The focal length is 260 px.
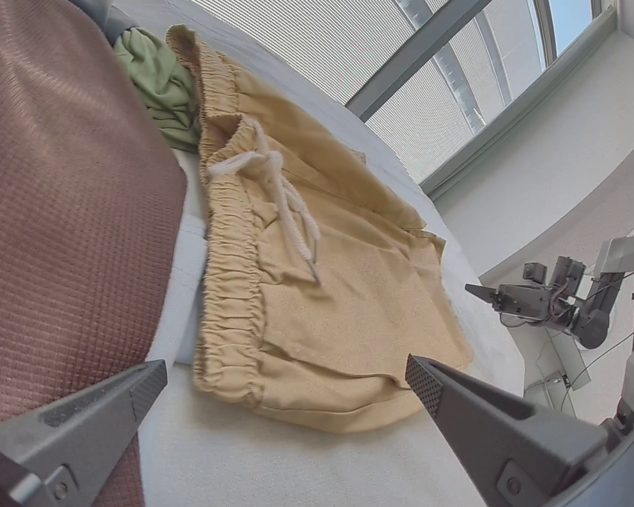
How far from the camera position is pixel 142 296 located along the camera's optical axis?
0.078 meters

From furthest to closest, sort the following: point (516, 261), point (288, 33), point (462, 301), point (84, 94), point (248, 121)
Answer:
1. point (516, 261)
2. point (288, 33)
3. point (462, 301)
4. point (248, 121)
5. point (84, 94)

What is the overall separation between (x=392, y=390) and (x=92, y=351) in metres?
0.179

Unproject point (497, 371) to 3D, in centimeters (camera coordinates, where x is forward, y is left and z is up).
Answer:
(48.6, -40.2, -26.1)

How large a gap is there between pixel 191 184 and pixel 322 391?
0.483 ft

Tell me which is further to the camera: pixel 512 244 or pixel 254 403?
pixel 512 244

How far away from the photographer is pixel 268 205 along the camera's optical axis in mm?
171

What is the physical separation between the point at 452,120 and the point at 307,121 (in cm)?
192.9

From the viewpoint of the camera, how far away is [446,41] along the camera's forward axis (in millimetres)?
1076

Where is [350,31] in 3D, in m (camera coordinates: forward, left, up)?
(1.017, -0.204, 1.093)

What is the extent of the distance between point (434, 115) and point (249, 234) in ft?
6.189

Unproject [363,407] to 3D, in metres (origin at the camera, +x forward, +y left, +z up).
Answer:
(0.142, -0.029, -0.091)

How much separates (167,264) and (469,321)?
566 millimetres

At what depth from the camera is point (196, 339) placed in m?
0.102

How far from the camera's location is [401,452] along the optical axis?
0.158m

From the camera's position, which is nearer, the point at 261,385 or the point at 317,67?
the point at 261,385

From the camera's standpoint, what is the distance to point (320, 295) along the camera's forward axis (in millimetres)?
176

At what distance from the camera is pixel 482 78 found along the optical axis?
1397 mm

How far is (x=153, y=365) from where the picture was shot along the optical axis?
76mm

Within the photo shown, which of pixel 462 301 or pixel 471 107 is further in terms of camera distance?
pixel 471 107

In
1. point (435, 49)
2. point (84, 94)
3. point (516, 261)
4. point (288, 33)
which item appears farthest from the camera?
point (516, 261)

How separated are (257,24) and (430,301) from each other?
4.031ft

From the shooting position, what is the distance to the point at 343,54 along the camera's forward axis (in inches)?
44.17
